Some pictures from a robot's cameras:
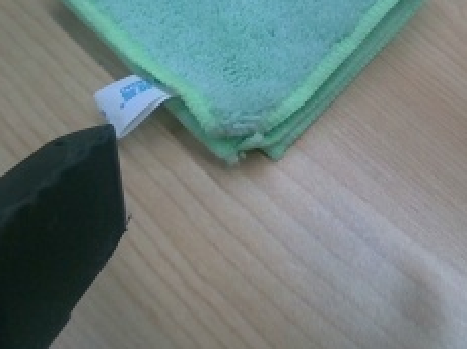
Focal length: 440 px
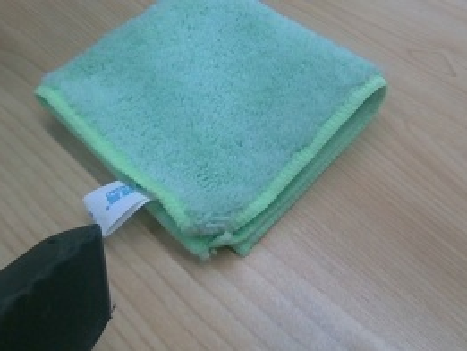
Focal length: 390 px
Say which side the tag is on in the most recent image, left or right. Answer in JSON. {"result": "left"}
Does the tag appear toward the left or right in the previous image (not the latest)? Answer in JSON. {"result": "left"}
